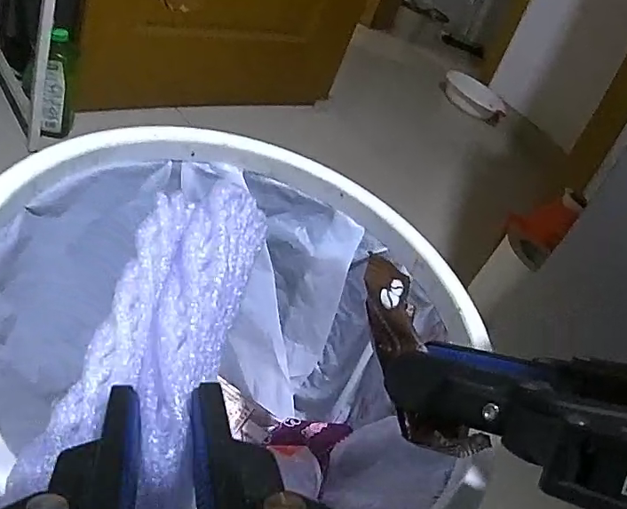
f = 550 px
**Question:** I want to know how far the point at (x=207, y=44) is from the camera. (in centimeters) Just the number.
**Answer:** 123.2

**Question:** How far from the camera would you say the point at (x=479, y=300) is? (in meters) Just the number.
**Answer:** 1.009

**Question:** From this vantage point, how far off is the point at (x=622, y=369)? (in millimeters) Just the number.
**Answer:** 178

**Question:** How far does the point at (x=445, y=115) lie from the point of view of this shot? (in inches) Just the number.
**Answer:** 82.9

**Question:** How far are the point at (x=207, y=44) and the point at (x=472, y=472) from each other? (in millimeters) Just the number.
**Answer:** 1229

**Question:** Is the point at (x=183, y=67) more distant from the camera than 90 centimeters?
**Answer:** yes

